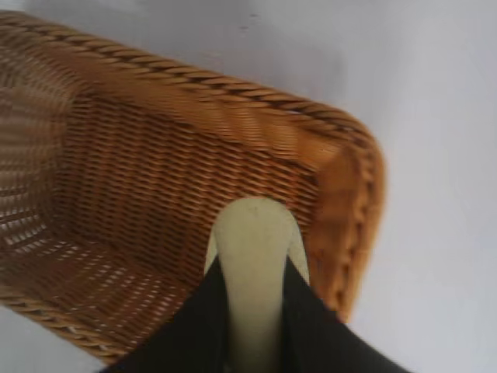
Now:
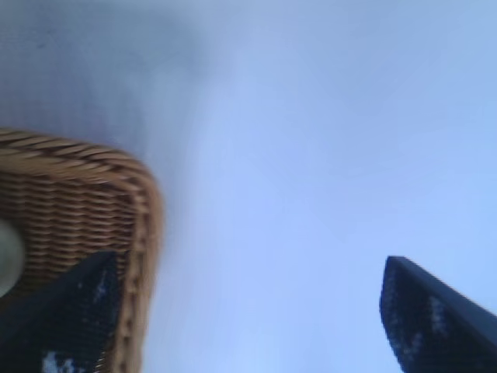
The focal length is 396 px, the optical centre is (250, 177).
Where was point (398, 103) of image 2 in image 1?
out of view
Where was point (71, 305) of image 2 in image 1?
on the gripper
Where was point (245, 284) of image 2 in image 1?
[390, 278]
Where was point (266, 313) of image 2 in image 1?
[410, 315]
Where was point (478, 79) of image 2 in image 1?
out of view
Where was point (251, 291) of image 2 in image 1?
[396, 286]
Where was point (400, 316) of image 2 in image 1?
on the gripper
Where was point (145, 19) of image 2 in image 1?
out of view
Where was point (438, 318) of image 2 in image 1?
on the gripper
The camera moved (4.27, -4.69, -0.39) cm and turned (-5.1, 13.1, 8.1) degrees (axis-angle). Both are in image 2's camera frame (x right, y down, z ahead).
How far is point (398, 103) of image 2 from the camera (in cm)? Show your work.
Same point in image 1: out of view, so can't triangulate
Depth: about 28.4 cm
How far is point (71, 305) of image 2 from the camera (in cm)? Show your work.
Same point in image 1: it moves with the camera, so can't triangulate
Depth: about 9.0 cm
